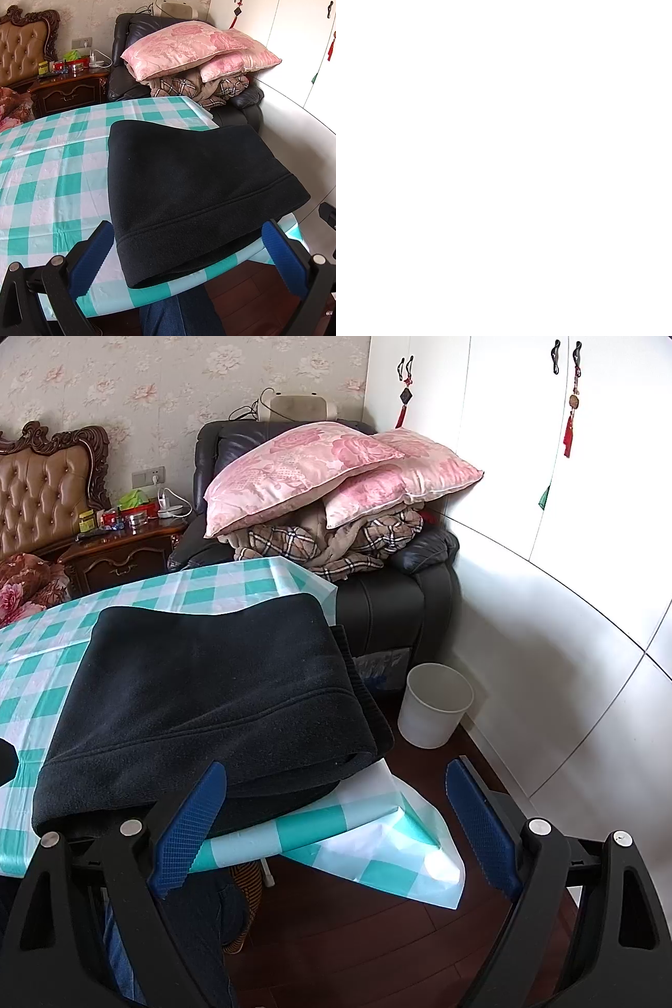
the point at (233, 32)/the folded black pants near (190, 189) closer to camera = the folded black pants near (190, 189)
line length the folded black pants near (190, 189) to the point at (293, 35) = 107.1 centimeters
the point at (223, 128) depth (from camera) = 35.3 centimeters
depth order the point at (293, 35) vs the point at (69, 38) - farther = the point at (69, 38)
the point at (267, 129) distance from lens = 100.9 centimeters
farthest of the point at (204, 89) and the point at (200, 170) = the point at (204, 89)
the point at (69, 38) → the point at (200, 170) length = 154.6 centimeters
d(the point at (223, 128), the point at (267, 129)) = 85.2 centimeters
